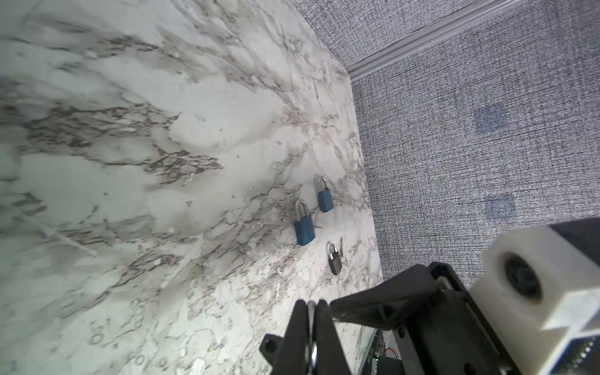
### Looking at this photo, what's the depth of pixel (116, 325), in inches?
About 5.2 inches.

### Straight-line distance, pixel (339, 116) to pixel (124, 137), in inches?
About 18.8 inches.

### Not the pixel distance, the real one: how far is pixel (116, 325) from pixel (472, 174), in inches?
About 30.6 inches.

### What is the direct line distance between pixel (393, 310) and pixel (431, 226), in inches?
About 24.0 inches.

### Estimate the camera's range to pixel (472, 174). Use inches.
About 24.1 inches.

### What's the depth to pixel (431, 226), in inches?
About 26.5 inches.

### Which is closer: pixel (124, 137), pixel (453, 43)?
Pixel (124, 137).

